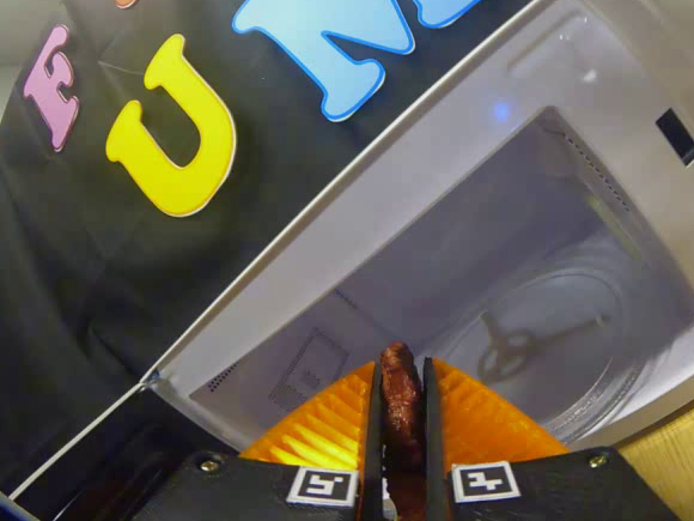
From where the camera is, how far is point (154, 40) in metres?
0.593

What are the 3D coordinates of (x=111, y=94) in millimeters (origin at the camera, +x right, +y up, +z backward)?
(-525, 375, -660)

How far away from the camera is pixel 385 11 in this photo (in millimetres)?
459

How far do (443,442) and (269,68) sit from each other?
62.3 centimetres

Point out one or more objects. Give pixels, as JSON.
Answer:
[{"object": "glass turntable", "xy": [572, 337]}]

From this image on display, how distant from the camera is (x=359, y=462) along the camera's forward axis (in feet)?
0.277

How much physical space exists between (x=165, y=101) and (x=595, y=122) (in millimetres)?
733

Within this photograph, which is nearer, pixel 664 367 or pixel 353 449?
pixel 353 449

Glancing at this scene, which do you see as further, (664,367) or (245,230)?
(245,230)

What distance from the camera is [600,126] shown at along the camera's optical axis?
0.331 feet

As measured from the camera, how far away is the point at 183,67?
0.592 metres

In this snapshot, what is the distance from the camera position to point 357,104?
52.6 centimetres

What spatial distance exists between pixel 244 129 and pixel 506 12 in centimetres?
45.7

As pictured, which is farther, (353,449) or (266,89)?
(266,89)

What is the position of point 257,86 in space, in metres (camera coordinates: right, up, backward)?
(-0.153, 0.311, -0.562)

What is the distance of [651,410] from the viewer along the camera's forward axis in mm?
157

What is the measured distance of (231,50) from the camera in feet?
1.818

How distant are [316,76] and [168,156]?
0.332 metres
